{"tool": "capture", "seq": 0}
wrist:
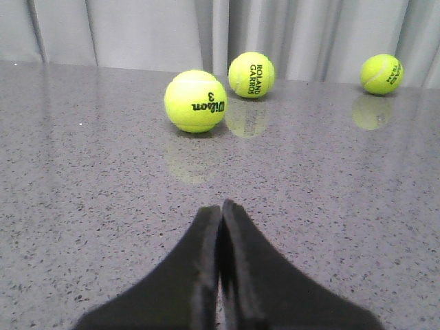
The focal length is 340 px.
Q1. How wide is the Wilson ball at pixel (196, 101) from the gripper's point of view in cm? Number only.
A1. 6

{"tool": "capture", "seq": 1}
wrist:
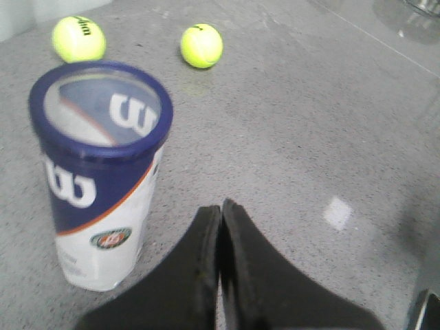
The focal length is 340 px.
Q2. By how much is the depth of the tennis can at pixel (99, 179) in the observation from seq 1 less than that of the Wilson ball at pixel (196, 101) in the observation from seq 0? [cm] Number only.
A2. 16

